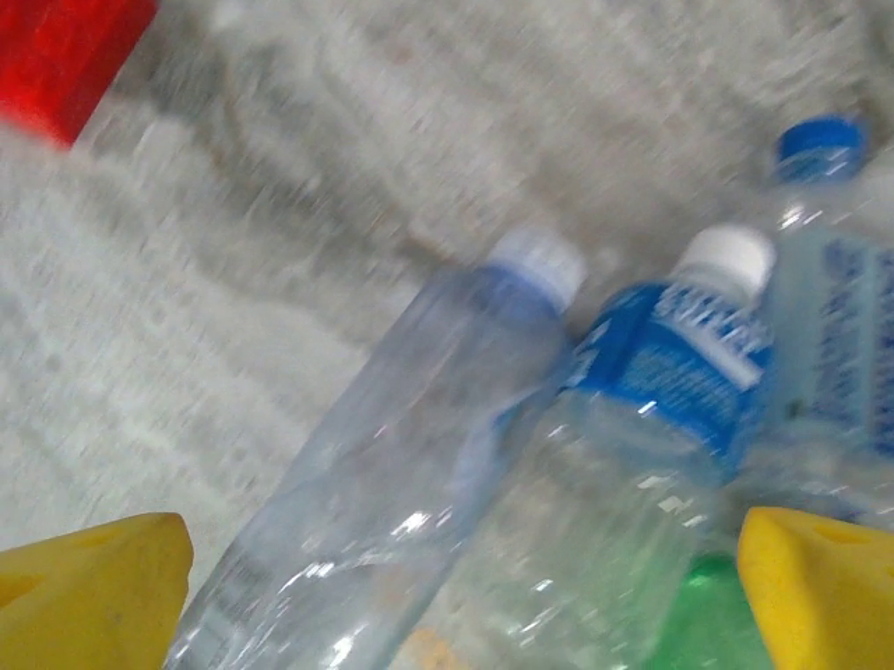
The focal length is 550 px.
Do you need to move left to be aligned with the green bottle? (Y/N) N
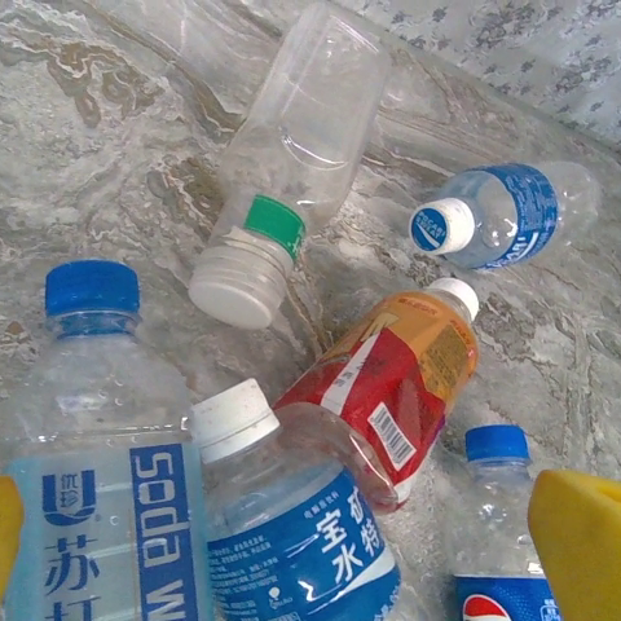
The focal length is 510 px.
Do you need to move left to be aligned with the white-capped bottle at pixel 496,214? (Y/N) N
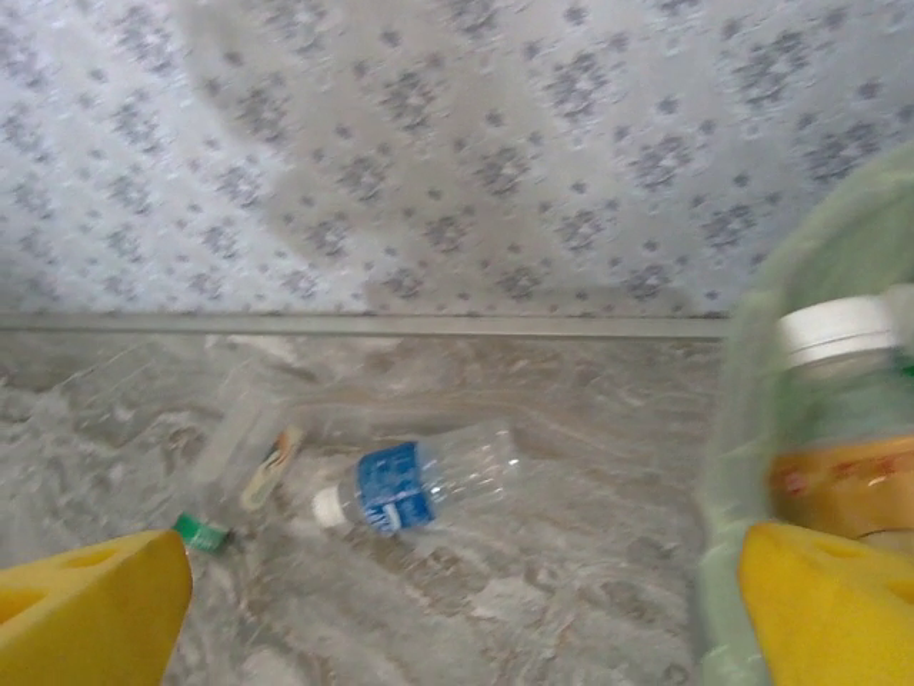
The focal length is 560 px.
Do you need to move left to be aligned with the bottle at pixel 397,489? (Y/N) Y
